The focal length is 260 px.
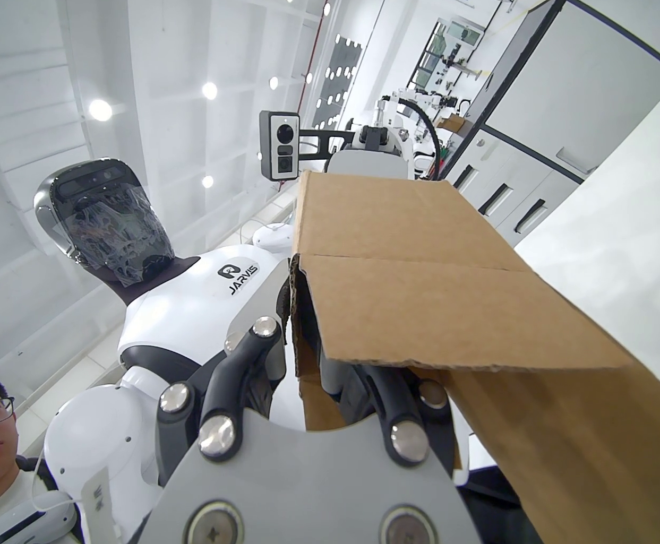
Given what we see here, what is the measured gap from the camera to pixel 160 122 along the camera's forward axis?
3.689 meters

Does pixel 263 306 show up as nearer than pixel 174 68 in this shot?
Yes

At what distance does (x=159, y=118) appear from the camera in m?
3.645

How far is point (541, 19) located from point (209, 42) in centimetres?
499.5

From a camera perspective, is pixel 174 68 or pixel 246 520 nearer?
pixel 246 520

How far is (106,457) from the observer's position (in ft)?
0.861

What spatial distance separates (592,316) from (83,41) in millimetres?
4835

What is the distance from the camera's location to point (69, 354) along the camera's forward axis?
385.8cm

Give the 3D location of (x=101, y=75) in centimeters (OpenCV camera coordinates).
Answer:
(-292.2, -250.2, 283.5)

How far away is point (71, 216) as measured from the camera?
0.358 m

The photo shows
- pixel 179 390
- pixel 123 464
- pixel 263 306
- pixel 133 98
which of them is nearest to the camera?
pixel 179 390

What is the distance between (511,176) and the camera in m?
0.823

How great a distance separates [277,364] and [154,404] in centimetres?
36.2

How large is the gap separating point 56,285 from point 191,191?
2.571 m

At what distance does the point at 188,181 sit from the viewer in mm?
4604

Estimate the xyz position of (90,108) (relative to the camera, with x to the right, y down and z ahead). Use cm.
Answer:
(-309.4, -210.1, 290.4)

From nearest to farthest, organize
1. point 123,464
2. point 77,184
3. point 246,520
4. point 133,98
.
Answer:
point 246,520, point 123,464, point 77,184, point 133,98

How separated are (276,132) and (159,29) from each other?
4.807m

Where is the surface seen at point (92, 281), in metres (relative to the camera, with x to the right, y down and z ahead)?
(-3.715, 0.146, 3.740)

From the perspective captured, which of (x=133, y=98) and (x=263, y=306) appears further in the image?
(x=133, y=98)

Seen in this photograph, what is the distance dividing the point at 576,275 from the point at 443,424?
574 millimetres

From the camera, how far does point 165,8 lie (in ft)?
9.716

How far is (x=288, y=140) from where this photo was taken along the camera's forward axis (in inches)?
9.82
